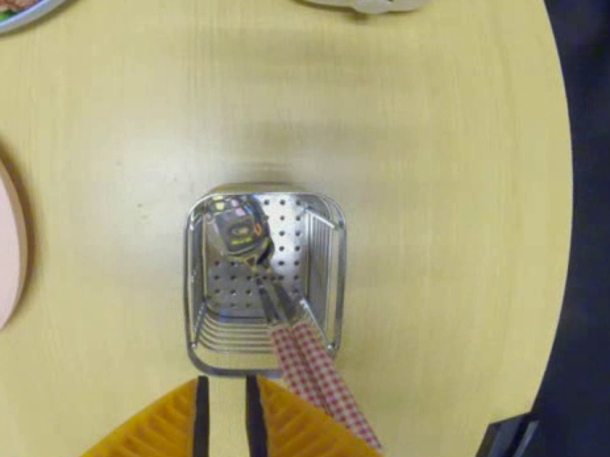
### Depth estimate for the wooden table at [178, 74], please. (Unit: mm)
278

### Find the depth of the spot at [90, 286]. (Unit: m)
0.289

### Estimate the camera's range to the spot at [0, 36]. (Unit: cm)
24.0

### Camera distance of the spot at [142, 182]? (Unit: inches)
11.2

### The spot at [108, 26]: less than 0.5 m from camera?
Yes

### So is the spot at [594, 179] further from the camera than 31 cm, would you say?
Yes

